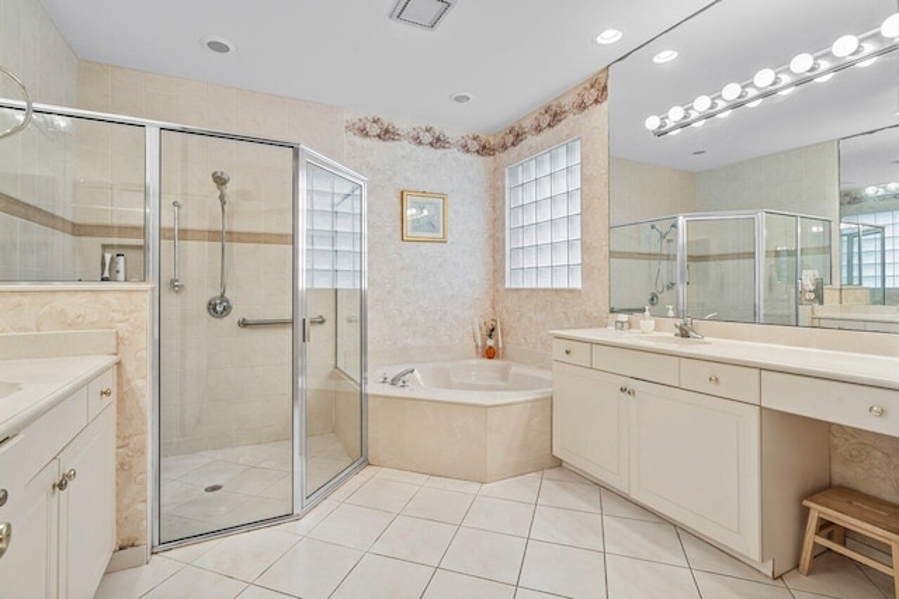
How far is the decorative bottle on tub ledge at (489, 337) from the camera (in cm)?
364.4
